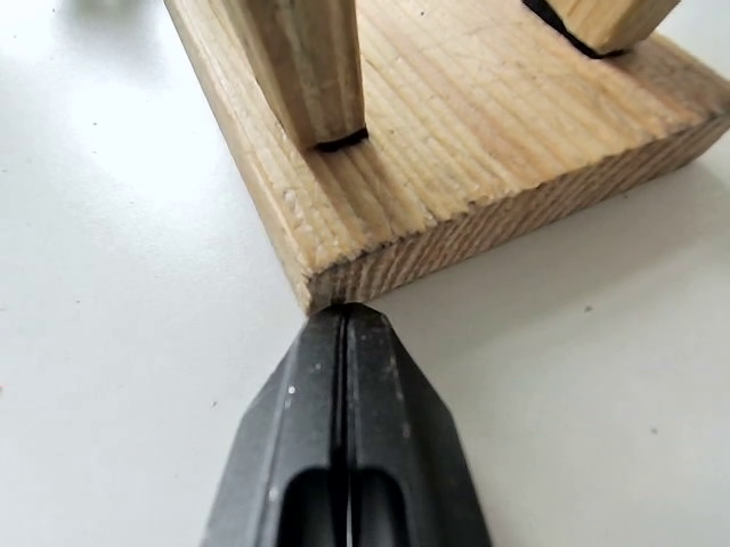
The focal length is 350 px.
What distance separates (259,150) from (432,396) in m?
0.073

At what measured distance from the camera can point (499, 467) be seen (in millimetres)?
80

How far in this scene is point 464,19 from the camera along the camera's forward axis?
0.117 meters

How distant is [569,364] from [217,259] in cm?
10.4

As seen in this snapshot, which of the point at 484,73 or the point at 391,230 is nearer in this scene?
the point at 391,230

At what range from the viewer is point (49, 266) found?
107 millimetres

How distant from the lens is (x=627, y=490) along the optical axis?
0.260ft

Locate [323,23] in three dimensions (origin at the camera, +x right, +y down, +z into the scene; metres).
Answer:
(-0.006, -0.050, 0.064)

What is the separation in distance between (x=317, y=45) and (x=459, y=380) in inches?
3.21

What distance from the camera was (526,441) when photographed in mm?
83

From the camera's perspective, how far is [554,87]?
0.101 metres

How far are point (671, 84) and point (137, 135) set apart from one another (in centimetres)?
17.9

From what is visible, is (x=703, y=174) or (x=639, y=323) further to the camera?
(x=703, y=174)

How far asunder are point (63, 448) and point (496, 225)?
4.89 inches

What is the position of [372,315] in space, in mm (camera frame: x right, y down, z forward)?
(4, 6, 87)

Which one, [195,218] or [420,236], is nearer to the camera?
[420,236]

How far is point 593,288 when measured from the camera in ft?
0.336

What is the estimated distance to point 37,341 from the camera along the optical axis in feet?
0.317

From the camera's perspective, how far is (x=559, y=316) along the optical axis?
9.8 cm

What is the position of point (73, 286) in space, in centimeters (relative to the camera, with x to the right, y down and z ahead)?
(-8.4, -0.2, 10.4)

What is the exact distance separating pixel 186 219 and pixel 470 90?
0.096m
